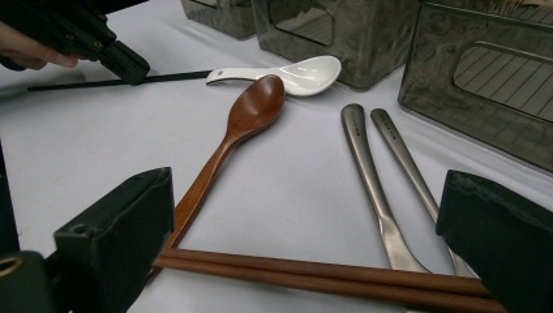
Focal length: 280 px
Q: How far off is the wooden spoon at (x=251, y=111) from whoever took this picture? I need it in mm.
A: The distance from the camera to the wooden spoon at (x=251, y=111) is 219 millimeters.
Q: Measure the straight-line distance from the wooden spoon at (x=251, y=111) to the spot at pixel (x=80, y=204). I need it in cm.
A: The distance from the wooden spoon at (x=251, y=111) to the spot at pixel (x=80, y=204) is 13.8 centimeters.
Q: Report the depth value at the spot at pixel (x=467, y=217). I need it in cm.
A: Seen from the camera, the spot at pixel (x=467, y=217) lies at a depth of 7.9 centimeters.
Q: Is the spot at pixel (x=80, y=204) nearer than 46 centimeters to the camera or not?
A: Yes
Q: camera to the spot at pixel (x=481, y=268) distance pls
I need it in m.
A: Seen from the camera, the spot at pixel (x=481, y=268) lies at a depth of 0.076 meters.
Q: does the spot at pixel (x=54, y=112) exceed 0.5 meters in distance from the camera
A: No
